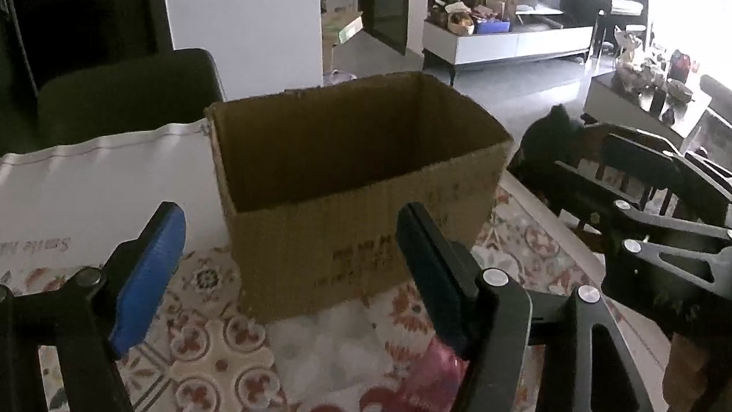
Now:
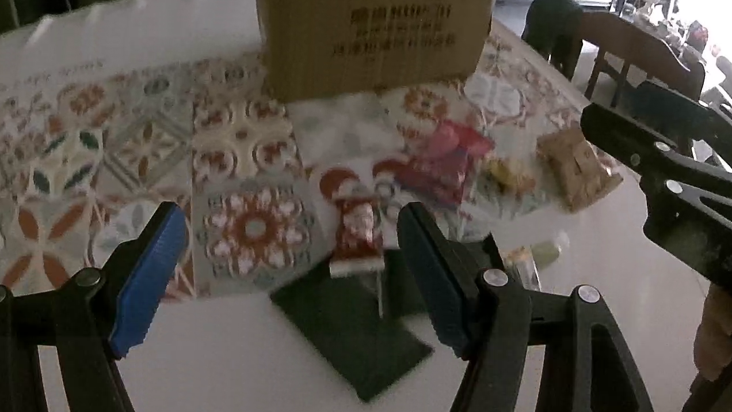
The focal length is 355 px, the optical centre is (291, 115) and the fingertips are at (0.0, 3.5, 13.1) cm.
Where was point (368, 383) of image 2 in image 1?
out of view
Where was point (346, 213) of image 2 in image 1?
out of view
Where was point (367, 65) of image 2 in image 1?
[351, 284]
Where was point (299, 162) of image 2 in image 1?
[284, 399]
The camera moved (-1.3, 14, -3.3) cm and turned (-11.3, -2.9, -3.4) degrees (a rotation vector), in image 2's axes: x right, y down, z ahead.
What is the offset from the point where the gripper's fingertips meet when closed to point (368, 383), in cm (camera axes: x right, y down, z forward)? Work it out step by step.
Same point in image 1: out of view, so can't triangulate
Estimated depth ≈ 15.1 cm
Right of the camera ≈ 4.2 cm
Down from the camera ≈ 14.7 cm
From the fingertips = (right, down, depth) - fingertips = (4.2, 14.7, 15.1) - (0.0, 3.5, 13.1) = (4.2, 11.2, 2.0) cm
Between the fingers? no
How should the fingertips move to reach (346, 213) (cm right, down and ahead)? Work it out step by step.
Same point in image 1: out of view, so can't triangulate
Estimated depth ≈ 23.2 cm
Right of the camera ≈ 3.7 cm
Down from the camera ≈ 6.6 cm
From the fingertips = (right, down, depth) - fingertips = (3.7, 6.6, 23.2) - (0.0, 3.5, 13.1) = (3.7, 3.1, 10.1) cm
Between the fingers? no
